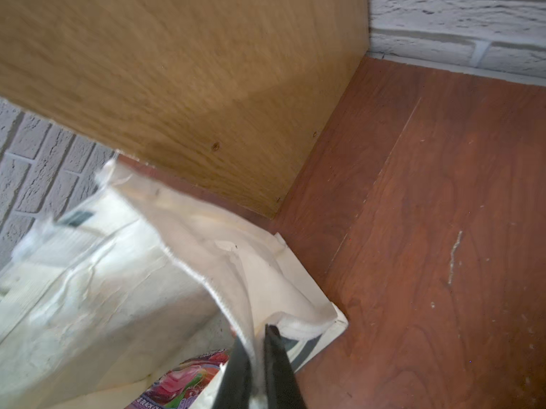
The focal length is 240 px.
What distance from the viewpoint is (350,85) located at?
348 millimetres

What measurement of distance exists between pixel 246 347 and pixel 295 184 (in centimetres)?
27.8

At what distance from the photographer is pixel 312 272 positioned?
0.311m

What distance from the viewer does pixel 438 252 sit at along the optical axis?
0.266 meters

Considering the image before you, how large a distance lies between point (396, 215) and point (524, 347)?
14.5 cm

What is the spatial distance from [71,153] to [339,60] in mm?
592

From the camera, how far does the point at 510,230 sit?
249 millimetres

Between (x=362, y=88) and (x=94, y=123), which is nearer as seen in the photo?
(x=94, y=123)

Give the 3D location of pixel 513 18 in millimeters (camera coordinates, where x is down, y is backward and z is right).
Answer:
(-166, -247, 229)

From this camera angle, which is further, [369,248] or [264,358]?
[369,248]

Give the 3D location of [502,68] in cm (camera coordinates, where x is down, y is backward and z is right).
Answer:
(-14.5, -29.3, 26.0)

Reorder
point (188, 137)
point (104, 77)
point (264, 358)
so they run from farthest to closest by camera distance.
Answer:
1. point (188, 137)
2. point (104, 77)
3. point (264, 358)

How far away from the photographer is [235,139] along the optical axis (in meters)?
0.215

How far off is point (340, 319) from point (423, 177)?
6.99 inches

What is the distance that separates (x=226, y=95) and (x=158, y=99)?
56 mm

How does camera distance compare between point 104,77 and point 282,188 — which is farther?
point 282,188

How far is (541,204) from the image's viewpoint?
245mm

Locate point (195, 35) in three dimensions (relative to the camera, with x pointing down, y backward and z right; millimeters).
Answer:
(-98, -145, -48)

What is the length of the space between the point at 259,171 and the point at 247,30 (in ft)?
0.414

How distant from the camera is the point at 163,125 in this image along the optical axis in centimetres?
15.3

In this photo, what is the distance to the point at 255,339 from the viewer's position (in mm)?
90

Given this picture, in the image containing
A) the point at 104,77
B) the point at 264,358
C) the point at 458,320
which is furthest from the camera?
the point at 458,320

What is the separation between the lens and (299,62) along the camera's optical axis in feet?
0.791
